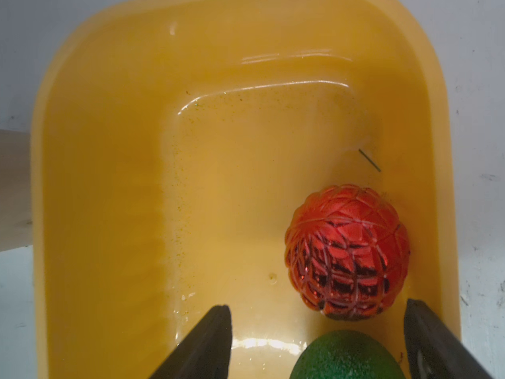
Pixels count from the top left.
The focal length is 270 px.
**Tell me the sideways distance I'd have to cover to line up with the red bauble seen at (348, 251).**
right by 1.8 centimeters

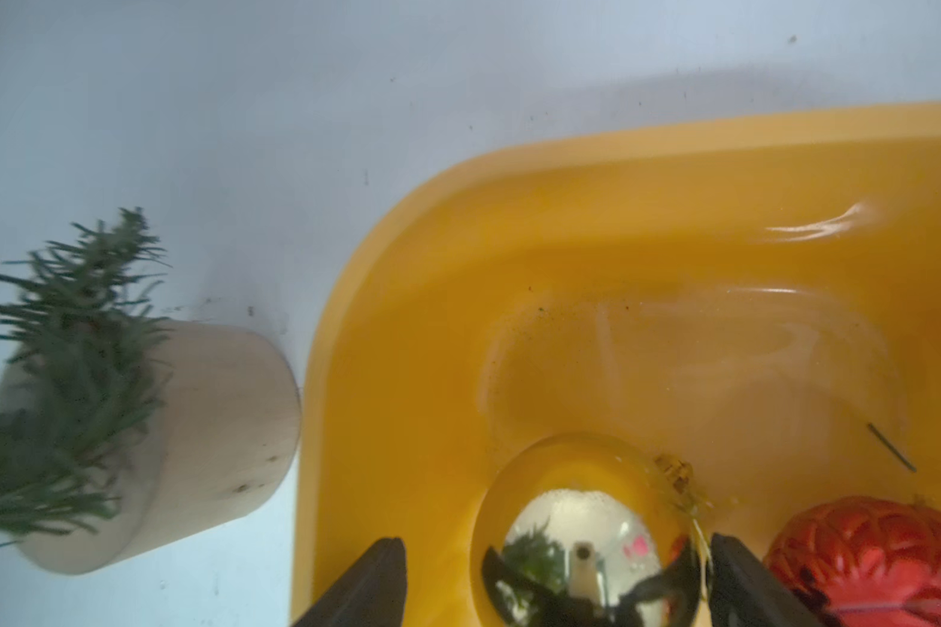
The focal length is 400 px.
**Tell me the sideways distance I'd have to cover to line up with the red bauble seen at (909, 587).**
right by 7.3 centimeters

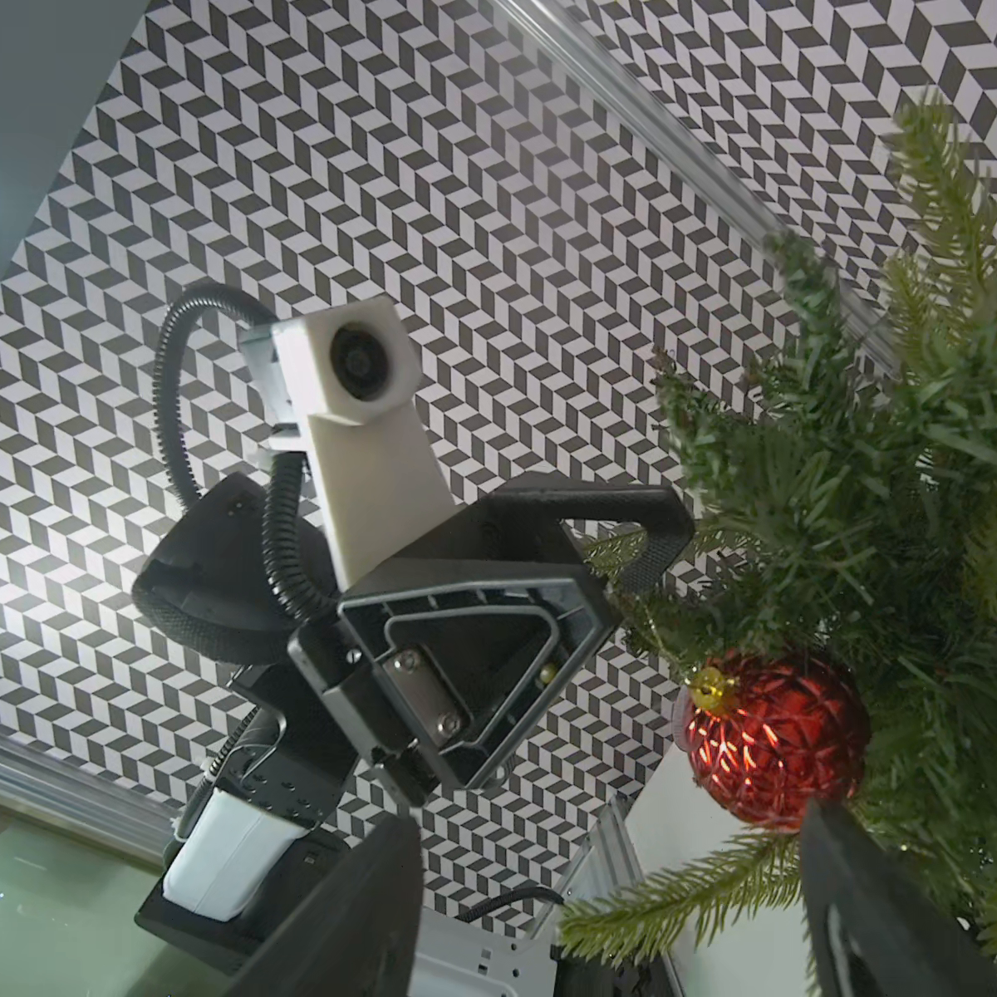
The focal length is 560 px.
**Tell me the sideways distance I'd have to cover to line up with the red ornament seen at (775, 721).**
right by 5.3 centimeters

